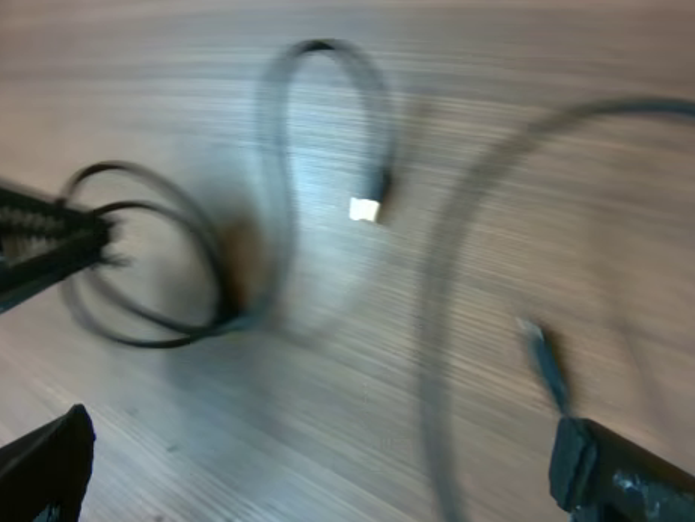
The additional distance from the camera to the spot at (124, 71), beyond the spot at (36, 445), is 0.334 m.
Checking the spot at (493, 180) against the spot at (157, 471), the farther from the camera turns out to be the spot at (157, 471).
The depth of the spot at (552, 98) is 0.258 m.
